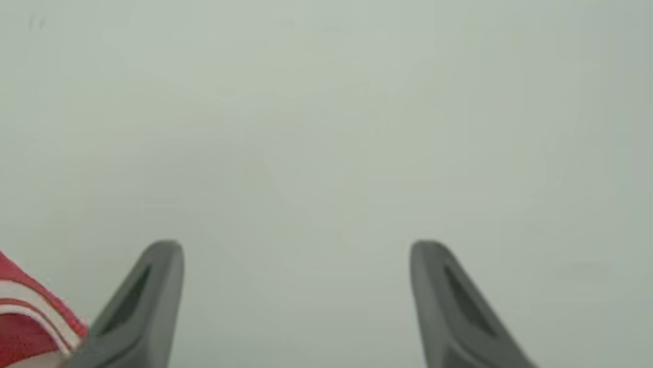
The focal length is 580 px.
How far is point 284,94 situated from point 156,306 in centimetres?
46.6

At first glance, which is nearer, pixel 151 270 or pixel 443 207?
pixel 151 270

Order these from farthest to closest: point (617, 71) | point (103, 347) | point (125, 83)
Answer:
point (125, 83) > point (617, 71) > point (103, 347)

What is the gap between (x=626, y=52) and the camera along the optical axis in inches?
19.54

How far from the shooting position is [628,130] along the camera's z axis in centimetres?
50.8

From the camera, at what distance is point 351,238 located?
0.564 metres

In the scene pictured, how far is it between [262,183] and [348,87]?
12.4cm

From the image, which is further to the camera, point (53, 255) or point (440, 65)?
point (53, 255)

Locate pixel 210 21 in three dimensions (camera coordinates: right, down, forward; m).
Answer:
(-0.109, -0.151, 0.542)

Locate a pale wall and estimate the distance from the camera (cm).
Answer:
[482,44], 51.2 cm

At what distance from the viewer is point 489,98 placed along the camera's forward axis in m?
0.520

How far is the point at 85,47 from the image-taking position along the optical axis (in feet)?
1.857

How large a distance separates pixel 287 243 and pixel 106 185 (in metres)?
0.200

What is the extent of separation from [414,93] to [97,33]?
0.312 metres

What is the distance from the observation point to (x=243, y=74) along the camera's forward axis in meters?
0.548

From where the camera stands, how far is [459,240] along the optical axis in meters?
0.547

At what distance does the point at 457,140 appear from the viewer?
1.742ft

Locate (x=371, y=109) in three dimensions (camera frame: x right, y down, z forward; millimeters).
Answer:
(41, -68, 536)
